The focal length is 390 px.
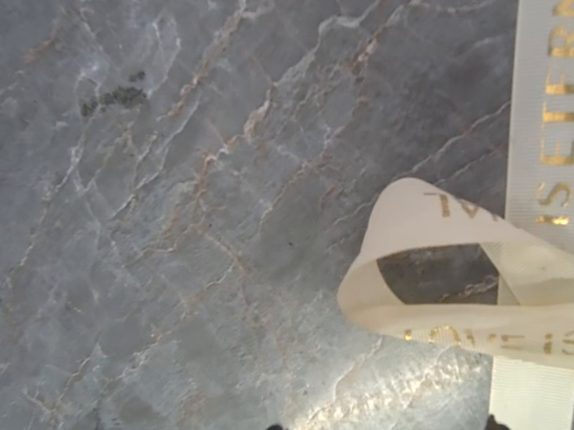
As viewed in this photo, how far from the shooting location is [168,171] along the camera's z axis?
145 mm

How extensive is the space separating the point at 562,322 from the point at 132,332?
0.492ft

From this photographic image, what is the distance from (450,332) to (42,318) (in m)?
0.16

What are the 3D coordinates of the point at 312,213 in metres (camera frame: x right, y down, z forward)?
(0.009, 0.000, 0.126)

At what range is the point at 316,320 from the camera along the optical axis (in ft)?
0.44

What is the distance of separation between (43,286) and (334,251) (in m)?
0.12

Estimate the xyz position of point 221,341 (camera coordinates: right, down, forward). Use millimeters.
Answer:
(-21, 43, 151)

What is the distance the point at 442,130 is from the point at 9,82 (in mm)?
148

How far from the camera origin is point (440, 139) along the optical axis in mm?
104

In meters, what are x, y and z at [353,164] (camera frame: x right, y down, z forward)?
(0.021, -0.014, 0.116)

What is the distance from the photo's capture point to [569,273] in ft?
0.29

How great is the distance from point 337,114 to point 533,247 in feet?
0.21

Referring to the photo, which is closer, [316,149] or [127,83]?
[316,149]

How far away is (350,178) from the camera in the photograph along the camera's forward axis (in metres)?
0.12

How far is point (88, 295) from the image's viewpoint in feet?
0.56

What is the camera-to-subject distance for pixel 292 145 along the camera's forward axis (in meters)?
0.12

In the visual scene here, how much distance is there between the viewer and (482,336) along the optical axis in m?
0.10

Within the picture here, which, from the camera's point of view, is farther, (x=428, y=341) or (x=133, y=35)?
(x=133, y=35)

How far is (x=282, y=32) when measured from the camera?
0.387ft

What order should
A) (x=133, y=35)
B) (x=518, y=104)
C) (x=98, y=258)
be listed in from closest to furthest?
1. (x=518, y=104)
2. (x=133, y=35)
3. (x=98, y=258)

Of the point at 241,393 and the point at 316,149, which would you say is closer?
the point at 316,149

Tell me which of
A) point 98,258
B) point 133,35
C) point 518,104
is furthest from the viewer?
point 98,258

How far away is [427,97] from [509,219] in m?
0.04
